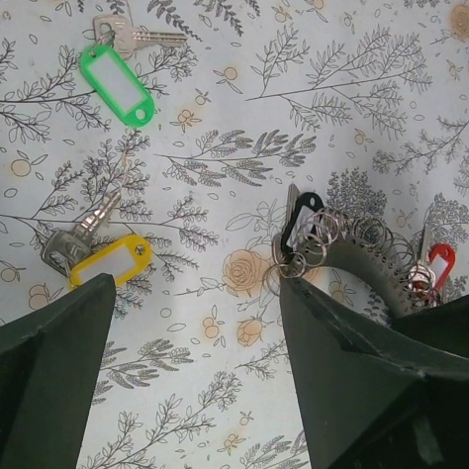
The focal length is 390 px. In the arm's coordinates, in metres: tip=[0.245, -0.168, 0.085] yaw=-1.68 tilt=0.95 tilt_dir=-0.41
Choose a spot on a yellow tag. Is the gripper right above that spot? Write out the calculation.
Yellow tag: pixel (125, 258)
Going straight down, the gripper lands at: (146, 270)
Offset right in the picture ≈ -0.013 m
Offset up in the picture ≈ 0.007 m
Picture right, in the arm's axes = (cos(yaw), sin(yaw)) = (cos(-1.68), sin(-1.68)) = (-0.109, -0.994)
Picture up, in the arm's axes = (-sin(yaw), cos(yaw)) = (0.994, -0.109)
Move = offset right · picture right + offset up · picture up = -0.013 · (-0.109, -0.994) + 0.007 · (0.994, -0.109) = (0.008, 0.012) m
Target = tip + move = (0.245, -0.168) + (0.008, 0.012) = (0.253, -0.156) m
Length of the move = √(0.008² + 0.012²) = 0.014 m
Lined up (within 0.02 m)? 0.014 < 0.02, so yes
